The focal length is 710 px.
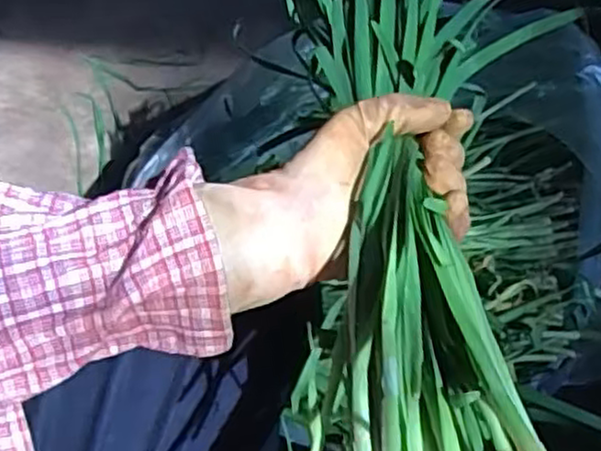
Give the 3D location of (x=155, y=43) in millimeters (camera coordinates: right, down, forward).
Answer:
(-246, -309, 1228)

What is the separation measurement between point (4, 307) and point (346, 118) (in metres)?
0.20

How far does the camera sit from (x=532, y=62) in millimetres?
702

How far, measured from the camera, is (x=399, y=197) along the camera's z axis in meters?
0.36

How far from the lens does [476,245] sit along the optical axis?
0.64 m

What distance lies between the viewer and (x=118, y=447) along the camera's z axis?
0.43 metres

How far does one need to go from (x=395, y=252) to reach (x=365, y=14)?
196 mm

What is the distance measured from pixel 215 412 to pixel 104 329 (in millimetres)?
143

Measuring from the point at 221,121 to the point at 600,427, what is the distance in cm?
45.5

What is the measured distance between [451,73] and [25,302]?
0.28 metres

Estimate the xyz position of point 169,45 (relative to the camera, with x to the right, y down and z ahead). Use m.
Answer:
(-0.219, -0.301, 1.209)

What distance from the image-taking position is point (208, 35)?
46.85 inches

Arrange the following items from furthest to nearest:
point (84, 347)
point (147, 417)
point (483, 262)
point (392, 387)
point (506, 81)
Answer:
point (506, 81) > point (483, 262) > point (147, 417) > point (84, 347) > point (392, 387)

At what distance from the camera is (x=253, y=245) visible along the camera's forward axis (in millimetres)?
359

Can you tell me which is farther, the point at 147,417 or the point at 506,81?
the point at 506,81

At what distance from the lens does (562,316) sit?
593 millimetres

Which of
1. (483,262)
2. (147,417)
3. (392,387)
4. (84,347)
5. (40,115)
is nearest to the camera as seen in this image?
(392,387)

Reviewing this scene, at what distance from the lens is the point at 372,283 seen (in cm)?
33.0

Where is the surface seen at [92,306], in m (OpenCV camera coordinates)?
(-0.101, 0.039, 0.350)

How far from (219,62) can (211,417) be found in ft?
2.61

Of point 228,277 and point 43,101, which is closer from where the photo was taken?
point 228,277

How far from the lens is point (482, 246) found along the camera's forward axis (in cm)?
63.4
